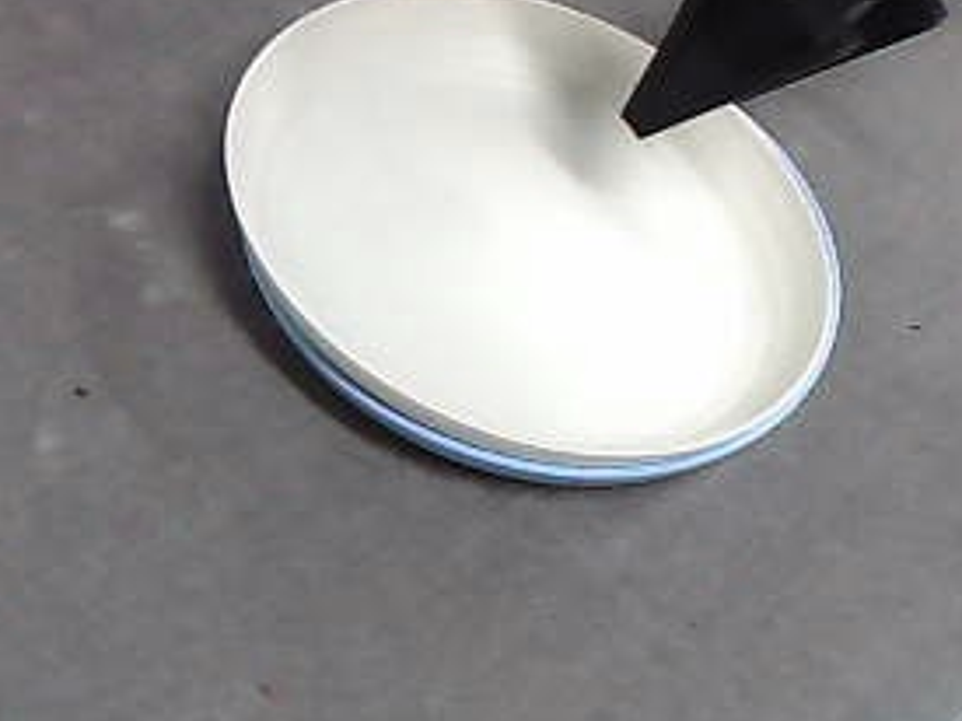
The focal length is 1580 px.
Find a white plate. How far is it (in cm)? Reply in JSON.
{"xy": [550, 285], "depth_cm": 53.5}
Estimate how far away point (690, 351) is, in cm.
53.5
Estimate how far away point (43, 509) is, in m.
0.45
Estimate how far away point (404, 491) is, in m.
0.48
